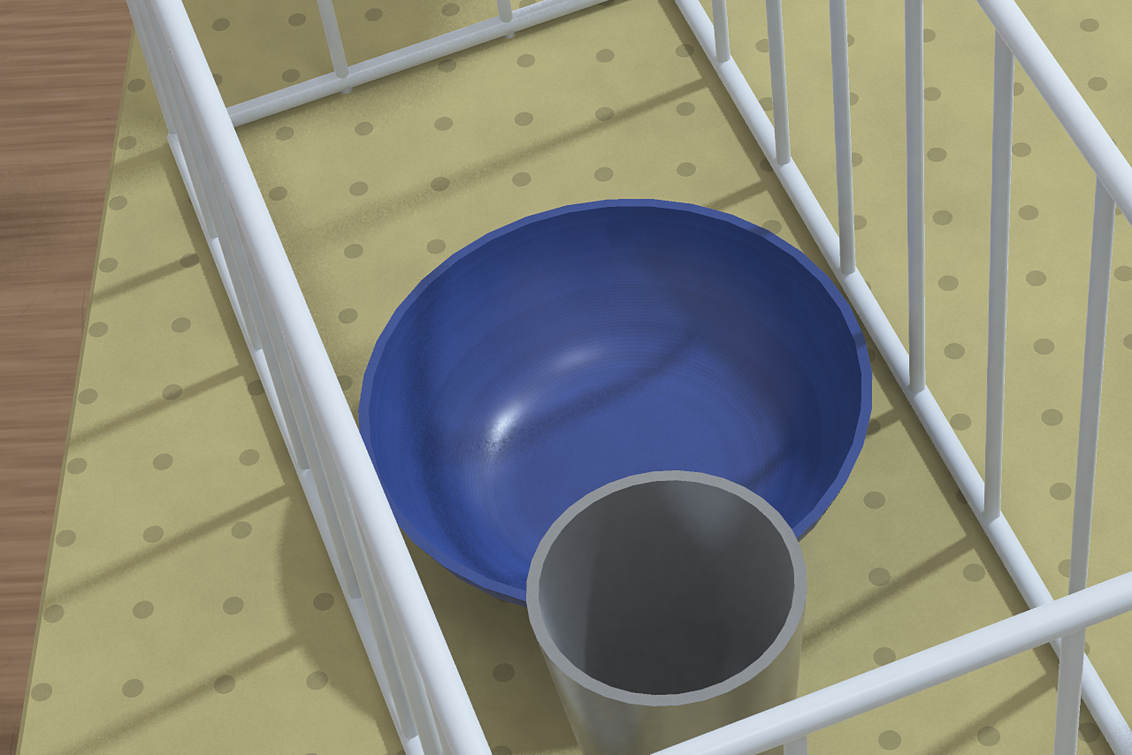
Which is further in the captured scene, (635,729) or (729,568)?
(729,568)

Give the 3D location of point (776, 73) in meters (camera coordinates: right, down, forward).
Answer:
(0.065, -0.093, 0.842)

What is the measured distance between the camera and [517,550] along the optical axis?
796 mm

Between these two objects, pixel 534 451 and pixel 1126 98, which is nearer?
pixel 534 451

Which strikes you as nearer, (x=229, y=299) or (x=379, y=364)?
(x=379, y=364)

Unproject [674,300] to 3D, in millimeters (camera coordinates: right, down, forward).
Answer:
(33, -23, 831)

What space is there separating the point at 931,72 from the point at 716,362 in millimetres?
144

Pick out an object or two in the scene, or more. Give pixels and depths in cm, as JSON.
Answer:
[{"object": "bowl", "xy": [608, 377], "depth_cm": 83.3}]

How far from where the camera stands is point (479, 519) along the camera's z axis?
2.626 feet

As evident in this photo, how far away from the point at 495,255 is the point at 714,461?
0.090m

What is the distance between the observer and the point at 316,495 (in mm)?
814

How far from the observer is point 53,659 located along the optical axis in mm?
797

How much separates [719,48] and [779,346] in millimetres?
131

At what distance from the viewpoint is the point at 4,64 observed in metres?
1.981

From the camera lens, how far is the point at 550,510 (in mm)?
806

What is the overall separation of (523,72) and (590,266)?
116 millimetres

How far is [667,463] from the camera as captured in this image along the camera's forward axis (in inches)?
31.97

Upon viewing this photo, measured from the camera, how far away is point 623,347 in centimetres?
83.5
